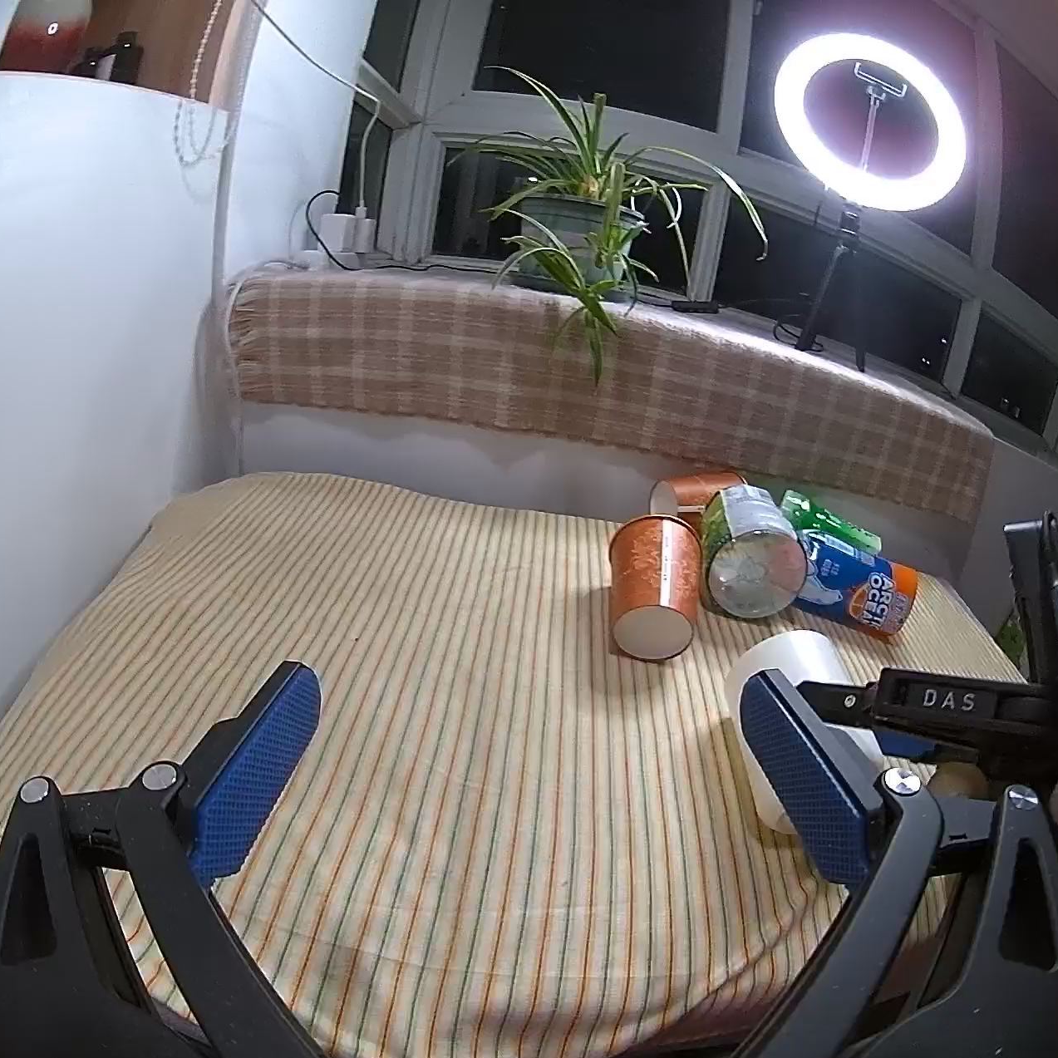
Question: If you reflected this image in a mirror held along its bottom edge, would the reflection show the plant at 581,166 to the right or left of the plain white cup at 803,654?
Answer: left

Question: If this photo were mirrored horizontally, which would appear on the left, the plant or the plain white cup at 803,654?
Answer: the plain white cup

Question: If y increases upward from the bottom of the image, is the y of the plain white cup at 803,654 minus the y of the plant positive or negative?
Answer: negative

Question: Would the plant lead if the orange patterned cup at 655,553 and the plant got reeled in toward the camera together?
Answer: no

